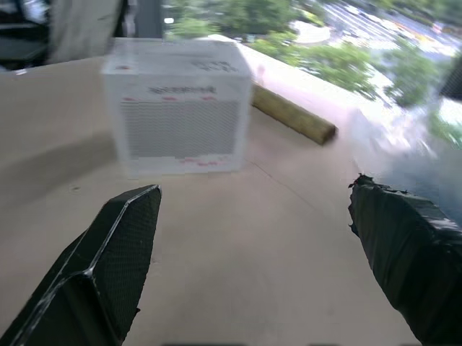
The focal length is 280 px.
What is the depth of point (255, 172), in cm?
44.1
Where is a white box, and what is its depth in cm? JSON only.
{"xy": [178, 95], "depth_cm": 35.6}
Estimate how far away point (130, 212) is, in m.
0.076
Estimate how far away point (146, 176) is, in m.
0.410
